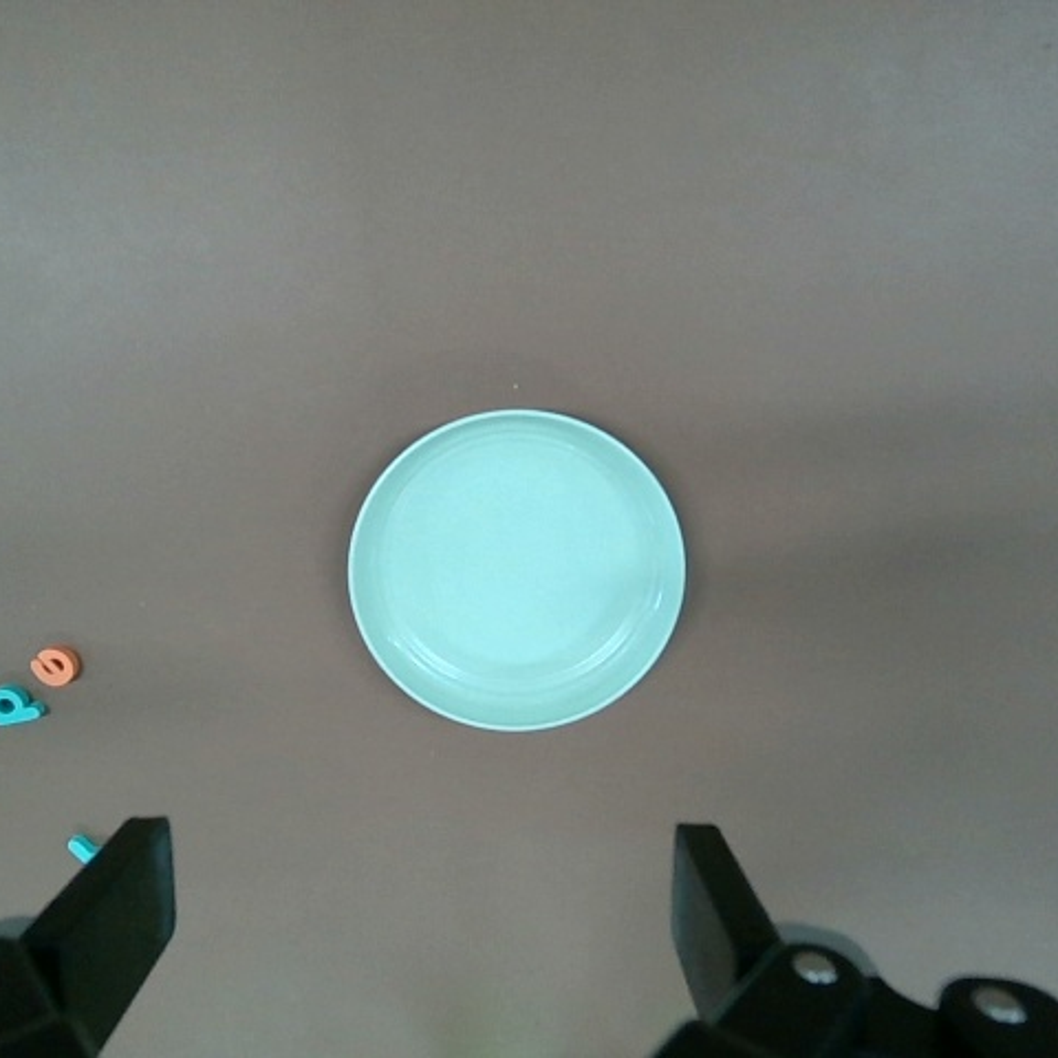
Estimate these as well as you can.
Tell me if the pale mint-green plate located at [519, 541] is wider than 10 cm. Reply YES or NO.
YES
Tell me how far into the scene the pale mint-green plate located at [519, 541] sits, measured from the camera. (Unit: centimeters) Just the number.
51.9
